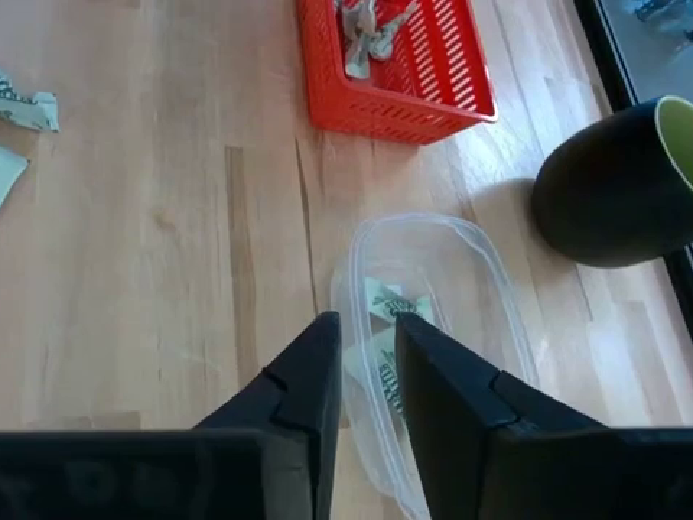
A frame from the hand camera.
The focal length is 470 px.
**Question:** From where this photo was taken, how far away is the basket located at (x=445, y=90)? (Unit: centimeters) Tell me briefly.
**Answer:** Estimated at 32.1 centimetres.

**Question:** What's the range from the camera to the dark green cup located at (x=641, y=172)? (Unit: centimeters) Answer in a sentence.
**Answer:** Its depth is about 28.3 centimetres.

**Question:** Is pixel (x=368, y=71) more in the foreground than pixel (x=656, y=383)?
**Answer:** yes

**Question:** Of the two, pixel (x=342, y=162) and pixel (x=591, y=331), which one is farther back? Answer in a sentence.
**Answer:** I think pixel (x=591, y=331).

**Question:** Out of pixel (x=659, y=338) and pixel (x=673, y=143), which one is the farther away? Tell me briefly.
**Answer:** Pixel (x=659, y=338).

